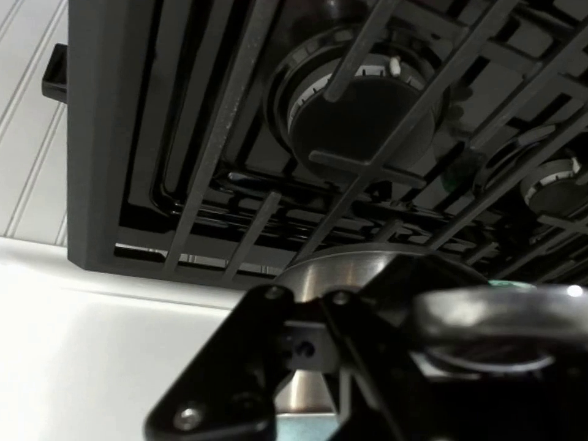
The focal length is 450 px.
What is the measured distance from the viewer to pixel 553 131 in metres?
0.280

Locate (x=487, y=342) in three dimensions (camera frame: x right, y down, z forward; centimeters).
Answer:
(5.0, 3.2, 11.3)

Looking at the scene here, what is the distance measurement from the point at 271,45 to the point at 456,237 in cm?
22.7

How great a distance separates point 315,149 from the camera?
297mm

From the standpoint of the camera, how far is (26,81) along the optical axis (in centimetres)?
54.4

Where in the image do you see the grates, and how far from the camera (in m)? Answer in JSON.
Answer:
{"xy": [218, 135], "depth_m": 0.267}

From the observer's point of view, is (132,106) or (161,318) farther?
(161,318)

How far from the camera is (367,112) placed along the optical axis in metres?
0.289

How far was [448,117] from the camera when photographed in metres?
0.314

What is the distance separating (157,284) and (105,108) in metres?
0.277

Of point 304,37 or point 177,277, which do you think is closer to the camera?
point 304,37

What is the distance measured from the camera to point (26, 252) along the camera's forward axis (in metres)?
0.467

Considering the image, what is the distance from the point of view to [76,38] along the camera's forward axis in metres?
0.222

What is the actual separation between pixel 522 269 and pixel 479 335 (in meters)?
0.363

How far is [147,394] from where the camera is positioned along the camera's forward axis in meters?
0.448

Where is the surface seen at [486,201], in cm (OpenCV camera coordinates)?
(14.6, -1.4, 33.0)

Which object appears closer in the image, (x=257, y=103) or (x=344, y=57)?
(x=344, y=57)

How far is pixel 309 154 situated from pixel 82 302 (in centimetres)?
31.4
